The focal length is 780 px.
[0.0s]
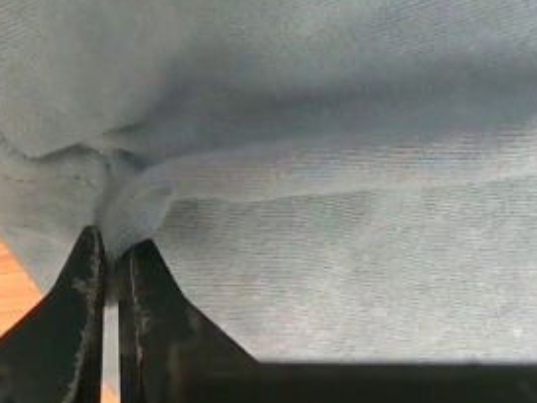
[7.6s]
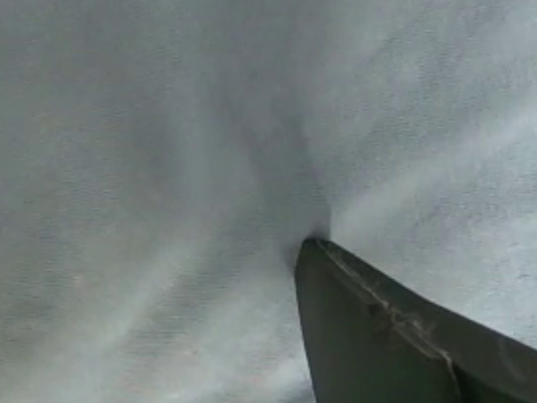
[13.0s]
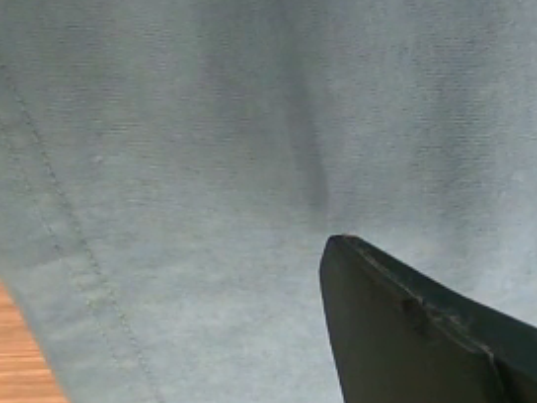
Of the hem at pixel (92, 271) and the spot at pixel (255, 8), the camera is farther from the hem at pixel (92, 271).
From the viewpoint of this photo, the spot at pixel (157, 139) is 6.3 inches away.
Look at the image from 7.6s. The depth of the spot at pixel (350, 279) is 4.8 inches.
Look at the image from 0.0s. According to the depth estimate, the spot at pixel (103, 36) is 4.9 inches from the camera.
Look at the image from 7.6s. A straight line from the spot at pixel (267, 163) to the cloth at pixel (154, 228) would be 1.0 inches long.
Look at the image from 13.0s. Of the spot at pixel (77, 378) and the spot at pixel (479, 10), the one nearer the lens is the spot at pixel (479, 10).
